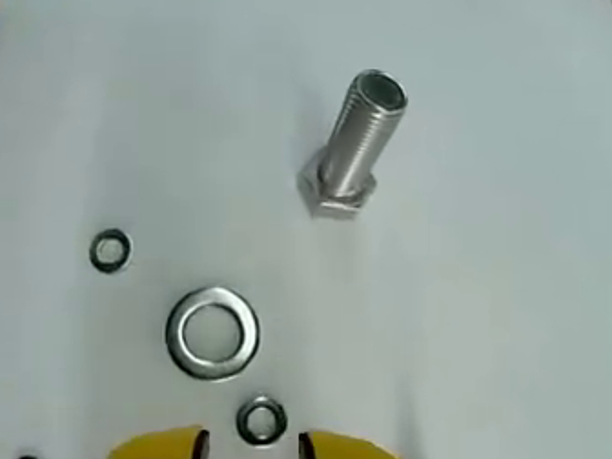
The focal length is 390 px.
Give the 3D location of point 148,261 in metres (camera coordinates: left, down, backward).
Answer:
(0.061, 0.012, -0.142)

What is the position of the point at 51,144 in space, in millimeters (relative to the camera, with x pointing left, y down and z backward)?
(120, -44, -154)

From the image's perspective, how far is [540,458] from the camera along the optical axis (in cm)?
13.9

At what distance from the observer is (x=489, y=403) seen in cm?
14.5

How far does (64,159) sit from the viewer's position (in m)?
0.152

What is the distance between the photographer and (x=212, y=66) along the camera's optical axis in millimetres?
186

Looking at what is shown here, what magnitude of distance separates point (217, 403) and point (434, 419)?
0.087m

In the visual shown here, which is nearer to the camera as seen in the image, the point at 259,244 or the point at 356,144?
the point at 356,144

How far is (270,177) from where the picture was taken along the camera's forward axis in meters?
0.165

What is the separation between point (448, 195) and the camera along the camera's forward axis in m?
0.180

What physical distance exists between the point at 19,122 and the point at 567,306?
1.004ft

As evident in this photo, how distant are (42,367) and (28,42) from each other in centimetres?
20.2

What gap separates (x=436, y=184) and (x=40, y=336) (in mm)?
188

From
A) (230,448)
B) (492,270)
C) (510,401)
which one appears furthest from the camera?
(492,270)

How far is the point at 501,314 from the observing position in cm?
16.2

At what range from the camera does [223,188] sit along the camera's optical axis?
0.160m

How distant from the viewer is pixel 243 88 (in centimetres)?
18.3

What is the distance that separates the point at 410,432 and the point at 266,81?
0.175 meters

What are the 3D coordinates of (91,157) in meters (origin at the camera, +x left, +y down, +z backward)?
(0.096, -0.035, -0.155)

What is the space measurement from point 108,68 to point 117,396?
166 millimetres

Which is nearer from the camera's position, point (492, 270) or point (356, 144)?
point (356, 144)

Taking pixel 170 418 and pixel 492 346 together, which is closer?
pixel 170 418

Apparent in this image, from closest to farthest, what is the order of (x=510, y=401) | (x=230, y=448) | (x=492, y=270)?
(x=230, y=448)
(x=510, y=401)
(x=492, y=270)
